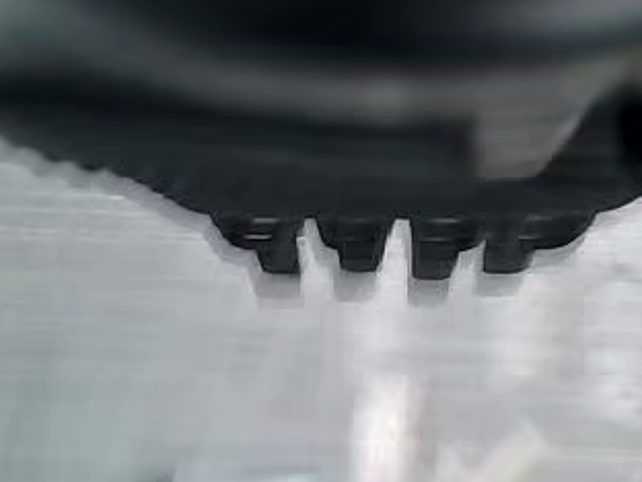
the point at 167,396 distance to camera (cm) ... 53.2
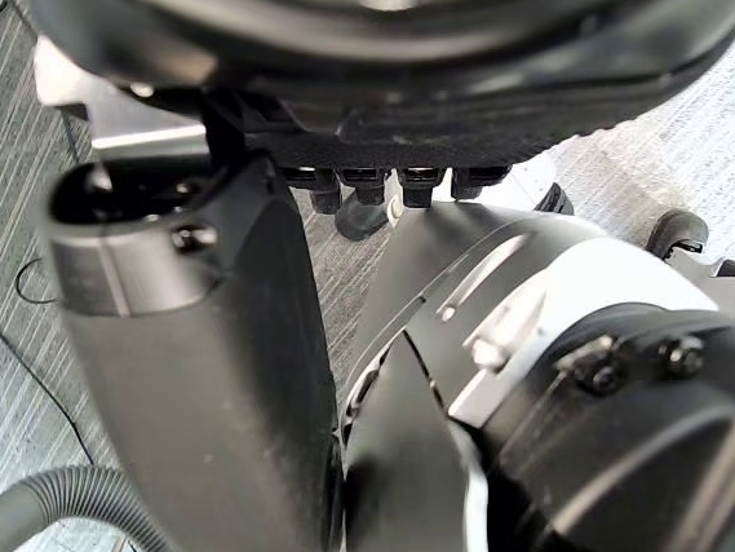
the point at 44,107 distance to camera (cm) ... 60.6
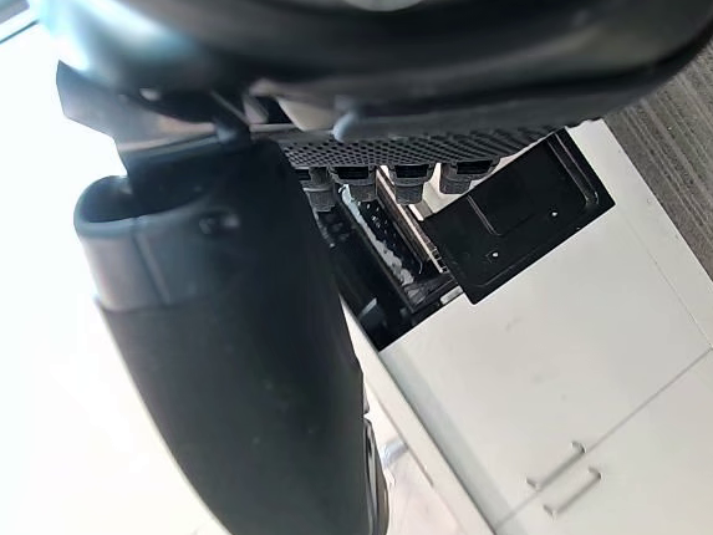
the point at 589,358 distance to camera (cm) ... 80.1
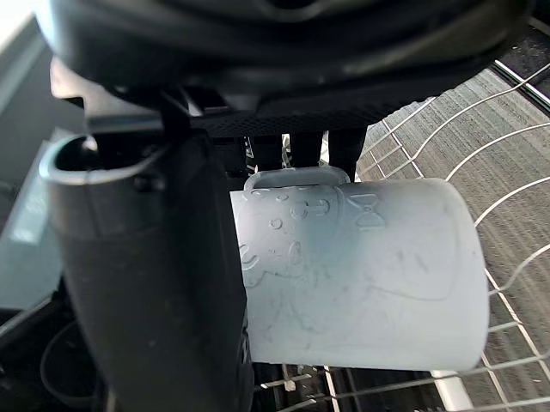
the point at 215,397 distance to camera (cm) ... 6.1
